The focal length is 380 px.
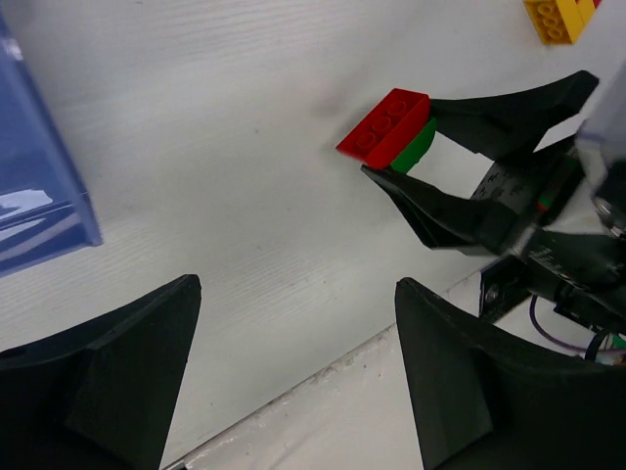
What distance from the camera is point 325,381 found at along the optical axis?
1.374 feet

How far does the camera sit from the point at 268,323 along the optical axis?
34.5cm

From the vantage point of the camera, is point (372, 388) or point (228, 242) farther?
point (372, 388)

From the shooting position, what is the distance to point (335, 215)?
339mm

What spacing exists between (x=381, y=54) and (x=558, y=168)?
17.3 centimetres

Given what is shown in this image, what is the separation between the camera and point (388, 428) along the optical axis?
0.530 metres

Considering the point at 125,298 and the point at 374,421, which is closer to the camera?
the point at 125,298

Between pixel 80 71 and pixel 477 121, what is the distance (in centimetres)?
23.4

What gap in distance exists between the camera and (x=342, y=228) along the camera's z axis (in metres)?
0.349

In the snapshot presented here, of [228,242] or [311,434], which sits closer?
[228,242]

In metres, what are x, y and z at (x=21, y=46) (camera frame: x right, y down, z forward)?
(-0.146, -0.098, 0.191)

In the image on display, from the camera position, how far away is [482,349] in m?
0.079

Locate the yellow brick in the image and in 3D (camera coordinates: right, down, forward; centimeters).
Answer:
[562, 19], at (23.7, -20.7, 35.2)

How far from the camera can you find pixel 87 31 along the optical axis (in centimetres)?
20.3

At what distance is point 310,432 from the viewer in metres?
0.439

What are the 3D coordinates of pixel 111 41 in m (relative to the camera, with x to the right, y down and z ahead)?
(-0.110, -0.111, 0.210)

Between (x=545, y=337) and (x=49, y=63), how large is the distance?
787mm
